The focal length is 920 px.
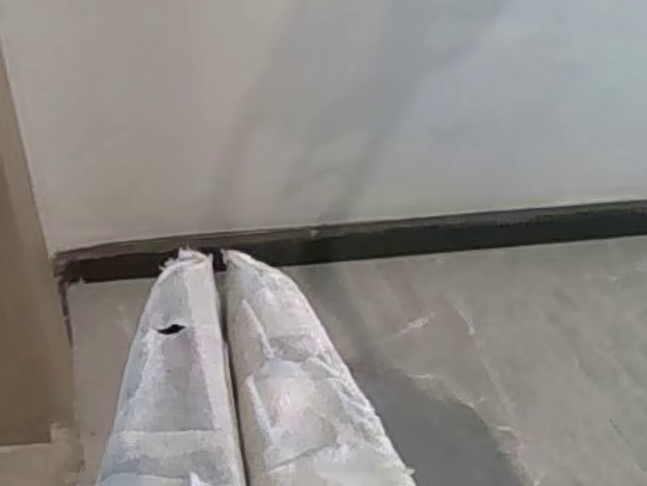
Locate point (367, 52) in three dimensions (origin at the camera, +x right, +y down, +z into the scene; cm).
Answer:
(2.4, -12.4, 63.9)

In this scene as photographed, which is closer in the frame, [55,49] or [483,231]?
[55,49]

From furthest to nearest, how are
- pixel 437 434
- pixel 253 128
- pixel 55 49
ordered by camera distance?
pixel 437 434
pixel 253 128
pixel 55 49

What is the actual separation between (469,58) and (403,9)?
0.256ft

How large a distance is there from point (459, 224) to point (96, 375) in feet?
1.139

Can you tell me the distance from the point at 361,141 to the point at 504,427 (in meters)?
0.266

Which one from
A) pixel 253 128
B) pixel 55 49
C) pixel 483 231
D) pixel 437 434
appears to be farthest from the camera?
pixel 483 231

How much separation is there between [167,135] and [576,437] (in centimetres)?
41.4

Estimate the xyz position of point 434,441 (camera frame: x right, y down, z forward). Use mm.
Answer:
(87, 164, 768)

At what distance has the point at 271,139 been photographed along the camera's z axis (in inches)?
27.55

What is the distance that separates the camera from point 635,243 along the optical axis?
2.972 feet

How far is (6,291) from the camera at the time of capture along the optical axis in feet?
1.651

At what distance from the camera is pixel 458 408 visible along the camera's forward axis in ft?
2.588

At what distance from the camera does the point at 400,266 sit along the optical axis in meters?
0.855

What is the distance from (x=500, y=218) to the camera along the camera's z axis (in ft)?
2.826

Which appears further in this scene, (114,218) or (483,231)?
(483,231)

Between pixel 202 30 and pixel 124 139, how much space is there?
0.118m

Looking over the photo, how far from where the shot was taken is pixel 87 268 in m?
0.788

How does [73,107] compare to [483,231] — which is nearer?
[73,107]

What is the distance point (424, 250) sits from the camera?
86.2cm

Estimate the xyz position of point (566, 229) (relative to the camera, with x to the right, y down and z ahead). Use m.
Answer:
(0.211, -0.009, 0.888)

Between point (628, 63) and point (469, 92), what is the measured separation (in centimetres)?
10.9

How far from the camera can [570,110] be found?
0.745m
